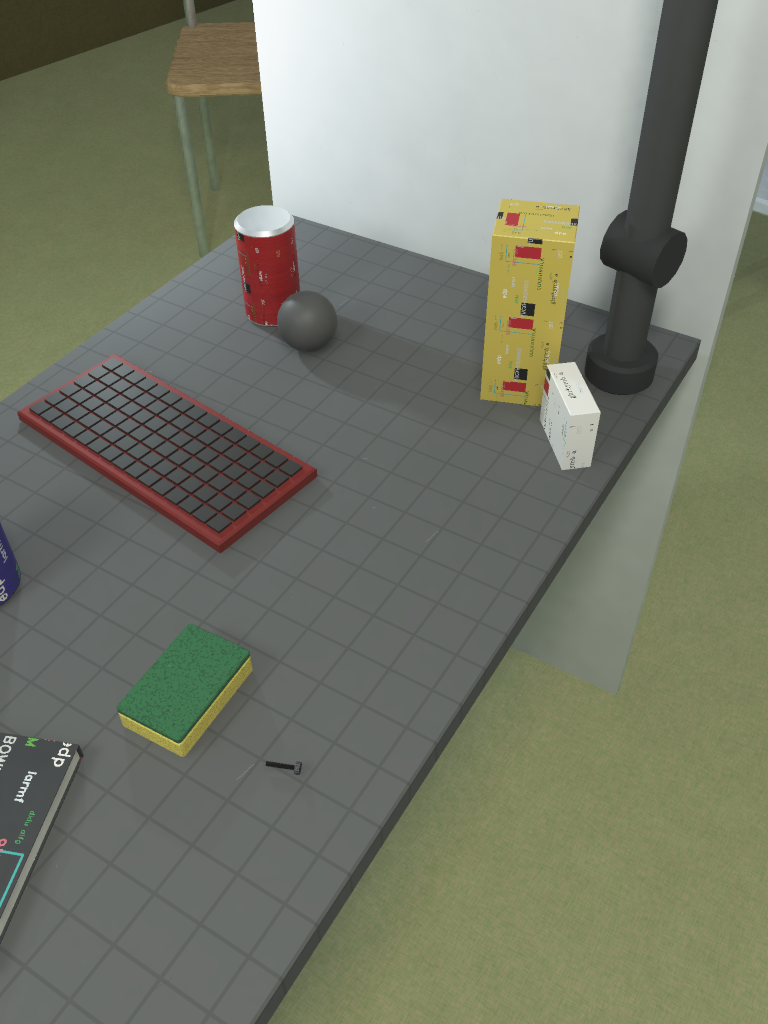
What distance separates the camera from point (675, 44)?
2.599 ft

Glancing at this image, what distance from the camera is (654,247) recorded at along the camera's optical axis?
91.1 cm

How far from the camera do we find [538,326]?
0.951 metres

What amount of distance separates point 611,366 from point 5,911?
0.739 m

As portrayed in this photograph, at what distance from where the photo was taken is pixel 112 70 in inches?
140.07

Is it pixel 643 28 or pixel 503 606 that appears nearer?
pixel 503 606

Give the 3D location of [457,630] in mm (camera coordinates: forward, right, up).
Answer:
(813, 62, -99)

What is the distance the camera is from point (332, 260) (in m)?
1.231

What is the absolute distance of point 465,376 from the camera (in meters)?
1.058

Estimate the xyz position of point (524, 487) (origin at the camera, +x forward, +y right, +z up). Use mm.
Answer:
(934, 135, 24)

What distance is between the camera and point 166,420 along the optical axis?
987mm

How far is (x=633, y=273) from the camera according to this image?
93.7 centimetres

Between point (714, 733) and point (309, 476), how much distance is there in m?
0.960

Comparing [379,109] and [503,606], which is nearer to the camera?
[503,606]

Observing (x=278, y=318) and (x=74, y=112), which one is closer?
(x=278, y=318)

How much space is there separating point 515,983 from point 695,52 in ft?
3.711

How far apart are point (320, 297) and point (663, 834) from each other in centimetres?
94.8
